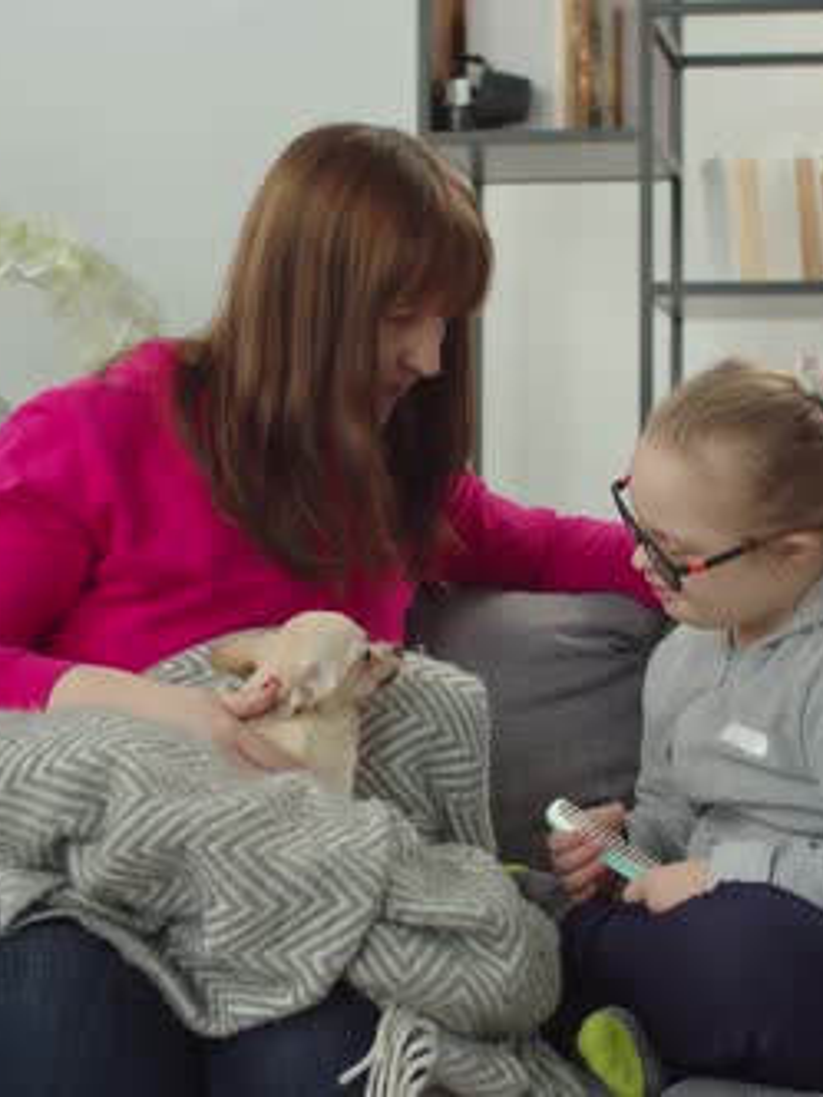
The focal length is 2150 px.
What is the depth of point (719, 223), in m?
3.186
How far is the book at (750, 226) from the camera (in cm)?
317.2
